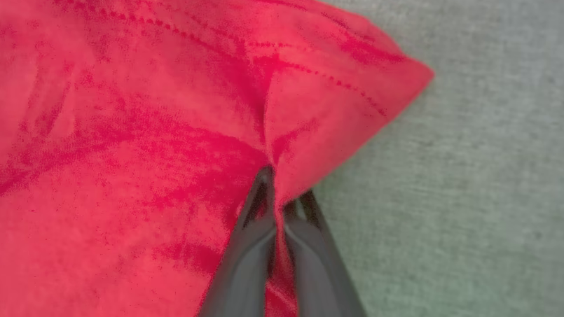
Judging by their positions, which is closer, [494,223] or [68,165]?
[494,223]

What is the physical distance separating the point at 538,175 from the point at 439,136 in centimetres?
3.0

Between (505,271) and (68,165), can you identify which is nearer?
(505,271)

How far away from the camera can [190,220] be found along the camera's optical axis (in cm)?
11.4

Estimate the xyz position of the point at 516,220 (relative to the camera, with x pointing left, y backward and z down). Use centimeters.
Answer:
(-6.9, -10.1, 1.8)

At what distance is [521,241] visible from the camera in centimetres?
10.1

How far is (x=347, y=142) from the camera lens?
104 millimetres

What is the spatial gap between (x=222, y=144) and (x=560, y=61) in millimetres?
105

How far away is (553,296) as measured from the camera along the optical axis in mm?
101

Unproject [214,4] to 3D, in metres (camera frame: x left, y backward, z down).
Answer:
(0.023, -0.117, -0.054)

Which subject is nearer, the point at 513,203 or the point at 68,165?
the point at 513,203

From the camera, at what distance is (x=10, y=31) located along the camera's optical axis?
118 millimetres

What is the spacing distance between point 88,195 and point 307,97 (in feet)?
0.277

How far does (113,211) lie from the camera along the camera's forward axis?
0.388 feet

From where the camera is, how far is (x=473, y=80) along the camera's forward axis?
10.2 centimetres

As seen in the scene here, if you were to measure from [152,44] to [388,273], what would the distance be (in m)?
0.109

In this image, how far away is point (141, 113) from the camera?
0.387ft

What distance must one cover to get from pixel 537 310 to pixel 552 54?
76mm

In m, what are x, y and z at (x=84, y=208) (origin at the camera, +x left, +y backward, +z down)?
(0.071, -0.120, 0.018)

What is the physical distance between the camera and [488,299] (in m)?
0.103

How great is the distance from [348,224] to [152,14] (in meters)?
0.097
